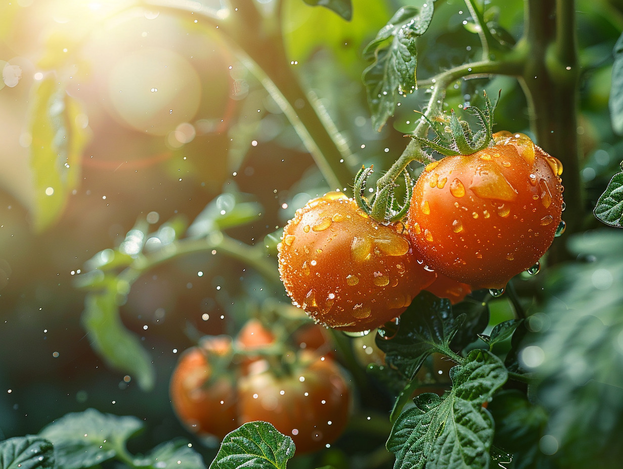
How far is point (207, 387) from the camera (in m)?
0.554
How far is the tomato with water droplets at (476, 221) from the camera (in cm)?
21.0
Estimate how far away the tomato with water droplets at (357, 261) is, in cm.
24.0
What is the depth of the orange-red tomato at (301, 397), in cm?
46.3
